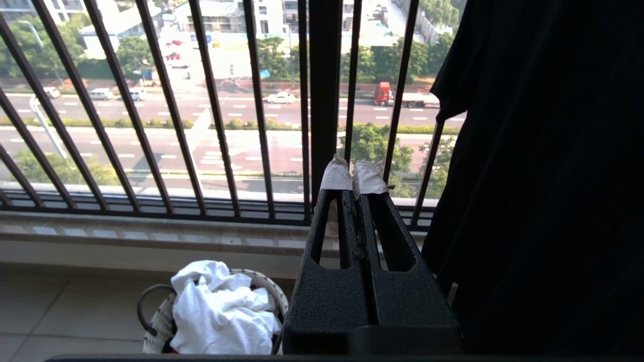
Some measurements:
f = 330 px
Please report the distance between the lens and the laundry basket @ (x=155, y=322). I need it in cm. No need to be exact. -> 92 centimeters
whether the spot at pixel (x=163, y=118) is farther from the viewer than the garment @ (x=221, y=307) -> yes
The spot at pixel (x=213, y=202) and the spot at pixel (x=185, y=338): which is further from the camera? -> the spot at pixel (x=213, y=202)
